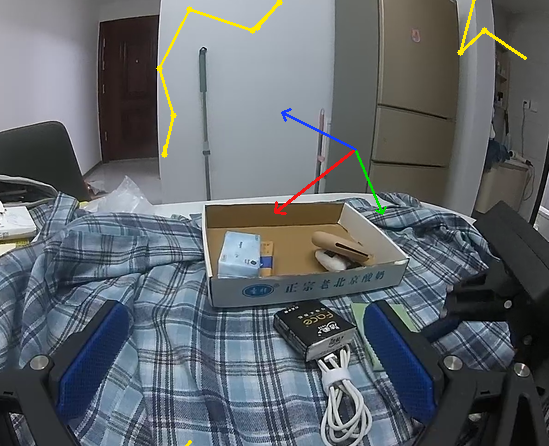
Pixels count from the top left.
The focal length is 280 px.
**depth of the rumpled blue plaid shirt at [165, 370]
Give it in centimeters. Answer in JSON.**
{"result_cm": 20.3}

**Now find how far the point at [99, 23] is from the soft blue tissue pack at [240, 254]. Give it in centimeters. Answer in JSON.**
{"result_cm": 448.1}

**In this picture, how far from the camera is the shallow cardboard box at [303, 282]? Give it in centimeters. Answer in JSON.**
{"result_cm": 28.7}

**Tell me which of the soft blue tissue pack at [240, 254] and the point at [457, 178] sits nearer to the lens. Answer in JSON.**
{"result": "soft blue tissue pack at [240, 254]"}

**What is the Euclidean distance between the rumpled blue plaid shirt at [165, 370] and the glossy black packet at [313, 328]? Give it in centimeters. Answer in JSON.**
{"result_cm": 13.2}

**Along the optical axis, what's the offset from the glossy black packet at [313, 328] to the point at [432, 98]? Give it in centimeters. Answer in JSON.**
{"result_cm": 86.8}

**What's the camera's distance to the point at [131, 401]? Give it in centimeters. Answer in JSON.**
{"result_cm": 16.1}

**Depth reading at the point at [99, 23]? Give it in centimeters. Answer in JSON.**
{"result_cm": 271.1}

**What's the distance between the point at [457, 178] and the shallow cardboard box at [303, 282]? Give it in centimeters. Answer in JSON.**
{"result_cm": 164.5}

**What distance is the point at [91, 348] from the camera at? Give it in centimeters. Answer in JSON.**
{"result_cm": 7.2}

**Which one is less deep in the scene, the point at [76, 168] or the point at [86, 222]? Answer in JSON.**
{"result": "point at [86, 222]"}

